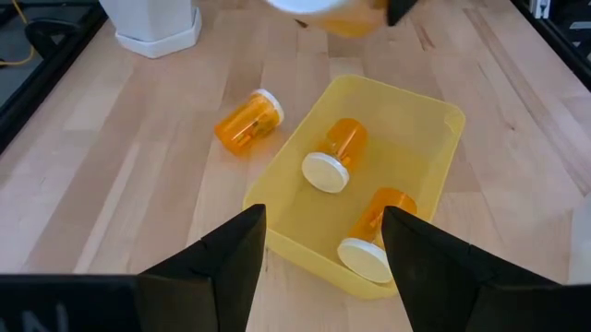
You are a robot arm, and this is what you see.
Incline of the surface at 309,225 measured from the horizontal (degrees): 0 degrees
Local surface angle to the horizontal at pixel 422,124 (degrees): 85 degrees
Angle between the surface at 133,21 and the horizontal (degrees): 88 degrees
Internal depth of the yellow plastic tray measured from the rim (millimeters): 64 mm
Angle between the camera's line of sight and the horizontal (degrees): 53 degrees
